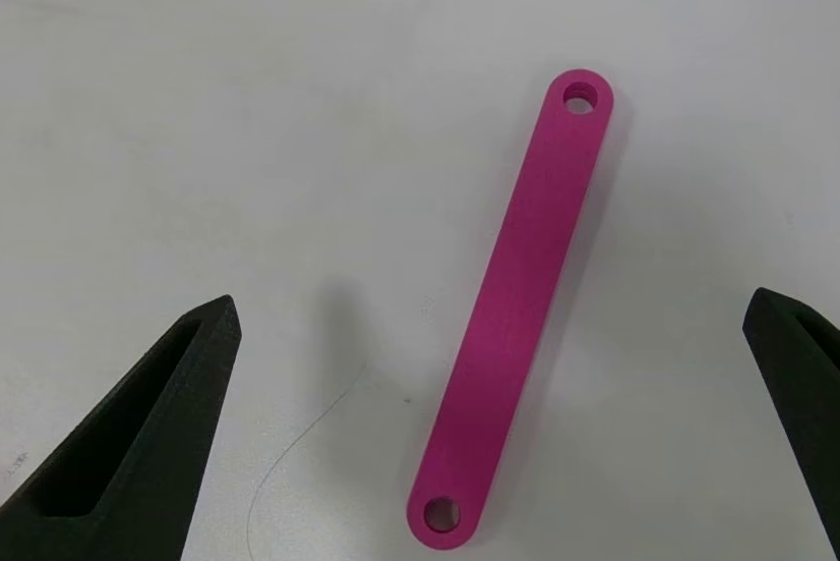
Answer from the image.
1. Determine the length of the loose pink strip. Give it in inches. Answer in a sentence.
Taking its longest dimension, the loose pink strip measures about 5.0 in.
2. Is the loose pink strip small enough across to fit a 1.6 in opening? (Y/N)
Y
3. Depth reading at the loose pink strip? Give it in inches. Answer in a sentence.
The photo places the loose pink strip at a depth of 6.6 in.
